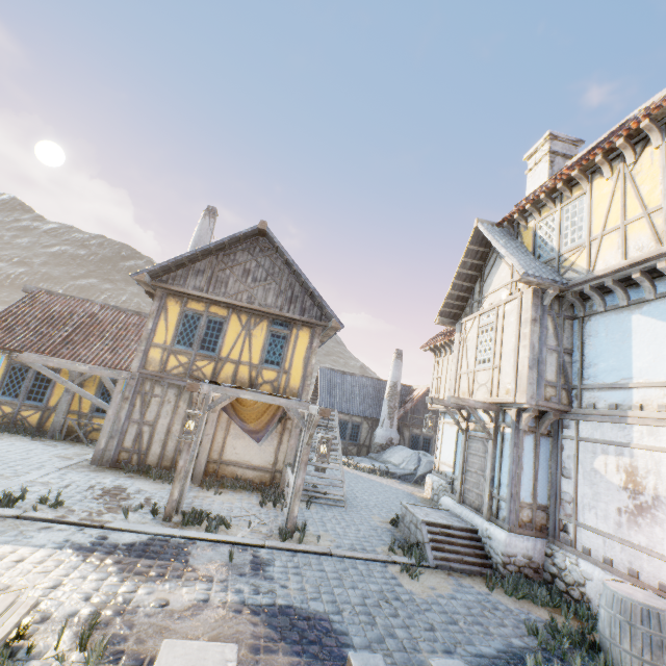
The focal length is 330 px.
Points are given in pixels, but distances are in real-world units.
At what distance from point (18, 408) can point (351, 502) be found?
12974 mm

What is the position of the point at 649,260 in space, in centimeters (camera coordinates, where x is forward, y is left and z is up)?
(656, -624, 142)

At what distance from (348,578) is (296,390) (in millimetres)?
6382

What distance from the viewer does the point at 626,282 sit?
7387 millimetres

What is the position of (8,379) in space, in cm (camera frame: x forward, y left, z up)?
(1275, 1241, -177)

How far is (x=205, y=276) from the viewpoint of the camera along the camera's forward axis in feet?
38.3

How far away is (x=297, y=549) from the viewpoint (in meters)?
6.96

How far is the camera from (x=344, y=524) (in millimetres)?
9242

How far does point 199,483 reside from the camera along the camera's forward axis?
1038 centimetres

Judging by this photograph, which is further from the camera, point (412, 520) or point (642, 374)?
point (412, 520)

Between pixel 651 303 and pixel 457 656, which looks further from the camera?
pixel 651 303

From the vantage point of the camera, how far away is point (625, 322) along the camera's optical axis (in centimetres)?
726

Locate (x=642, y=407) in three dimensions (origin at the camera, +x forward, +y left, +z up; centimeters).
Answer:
(657, -610, -147)

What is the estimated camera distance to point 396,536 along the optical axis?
913cm

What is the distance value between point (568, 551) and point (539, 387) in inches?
139

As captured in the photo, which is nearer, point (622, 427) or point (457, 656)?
point (457, 656)

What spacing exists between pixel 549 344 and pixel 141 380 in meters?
12.1

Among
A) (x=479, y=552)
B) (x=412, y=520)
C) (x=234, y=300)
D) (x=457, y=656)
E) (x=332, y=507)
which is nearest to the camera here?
(x=457, y=656)

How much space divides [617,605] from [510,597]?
7.33 ft

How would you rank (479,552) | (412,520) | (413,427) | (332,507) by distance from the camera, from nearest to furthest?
(479,552) → (412,520) → (332,507) → (413,427)

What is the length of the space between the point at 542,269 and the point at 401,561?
7856 millimetres

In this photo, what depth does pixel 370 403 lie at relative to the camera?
24.3 metres

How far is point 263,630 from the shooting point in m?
4.43
